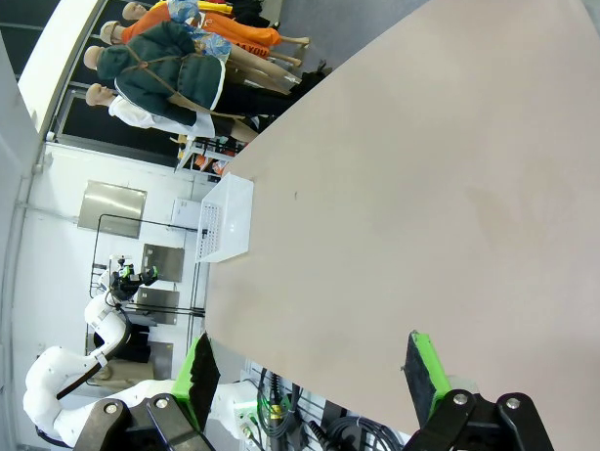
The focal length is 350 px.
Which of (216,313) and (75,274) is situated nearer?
(216,313)

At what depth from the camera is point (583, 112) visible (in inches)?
9.32

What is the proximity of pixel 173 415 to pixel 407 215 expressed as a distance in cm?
38.3

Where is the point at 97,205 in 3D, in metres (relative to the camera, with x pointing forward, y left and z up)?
(3.727, 2.399, 0.240)

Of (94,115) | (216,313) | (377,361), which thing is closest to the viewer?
(377,361)

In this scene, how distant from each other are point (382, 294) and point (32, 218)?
4.291m

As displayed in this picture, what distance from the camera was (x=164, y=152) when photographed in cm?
428.1

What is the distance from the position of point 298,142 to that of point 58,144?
4.196 metres

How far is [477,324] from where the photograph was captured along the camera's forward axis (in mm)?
313

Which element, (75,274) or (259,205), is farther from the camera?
(75,274)

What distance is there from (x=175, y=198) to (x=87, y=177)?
115.7 cm

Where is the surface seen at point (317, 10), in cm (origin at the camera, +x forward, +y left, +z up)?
(290.3, -14.8, 201.5)

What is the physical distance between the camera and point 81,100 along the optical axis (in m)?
3.799

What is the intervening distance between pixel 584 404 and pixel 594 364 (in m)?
0.035

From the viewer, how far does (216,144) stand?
127.32 inches

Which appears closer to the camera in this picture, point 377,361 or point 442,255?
point 442,255

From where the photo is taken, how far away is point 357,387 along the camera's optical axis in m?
0.447

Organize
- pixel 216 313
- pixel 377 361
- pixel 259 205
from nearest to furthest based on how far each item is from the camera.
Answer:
pixel 377 361, pixel 259 205, pixel 216 313

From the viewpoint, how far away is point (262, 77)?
2407mm

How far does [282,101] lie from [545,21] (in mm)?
2083

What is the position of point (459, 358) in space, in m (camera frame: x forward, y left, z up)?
(0.322, -0.164, -0.136)

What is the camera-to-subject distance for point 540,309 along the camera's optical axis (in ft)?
0.841

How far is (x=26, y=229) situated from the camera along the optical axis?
3233mm
